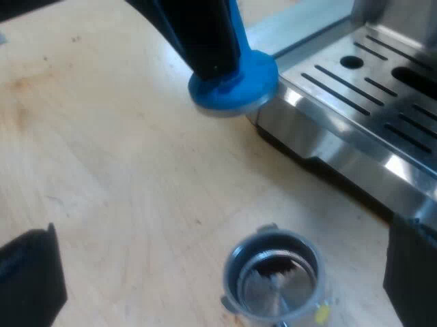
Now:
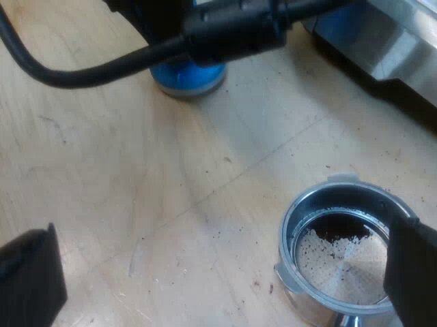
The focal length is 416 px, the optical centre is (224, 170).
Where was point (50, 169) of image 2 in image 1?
[57, 238]
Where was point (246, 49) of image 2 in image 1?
moved
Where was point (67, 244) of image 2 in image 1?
[73, 296]
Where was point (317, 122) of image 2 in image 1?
[264, 191]
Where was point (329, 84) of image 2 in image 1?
[272, 162]
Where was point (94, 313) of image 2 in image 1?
out of view
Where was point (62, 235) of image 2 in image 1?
[69, 289]
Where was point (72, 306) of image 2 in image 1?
out of view
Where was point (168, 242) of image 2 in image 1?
[154, 289]
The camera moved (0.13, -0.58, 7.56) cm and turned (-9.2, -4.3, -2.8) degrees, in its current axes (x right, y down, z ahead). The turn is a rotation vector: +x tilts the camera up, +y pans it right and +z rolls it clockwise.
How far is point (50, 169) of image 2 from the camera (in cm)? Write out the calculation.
Same point in image 1: (57, 238)
Lens distortion: small
With the camera's turn undone = (57, 238) rotated by (9.2, 4.3, 2.8) degrees = (93, 163)
Shift in x = 93 - 50 = 43 px
Pixels from centre = 93 - 224 = -131 px
Depth = (focal length · move right - pixels from centre · move ahead) / shift = (416 · 0.13 - (-131) · 7.56) / 43 = (54.08 - (-990.36)) / 43 = 1044.44 / 43 = 24.3 cm
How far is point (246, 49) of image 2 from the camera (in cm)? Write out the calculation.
Same point in image 1: it moved, so can't triangulate
Depth by eye ≈ 13.2 cm
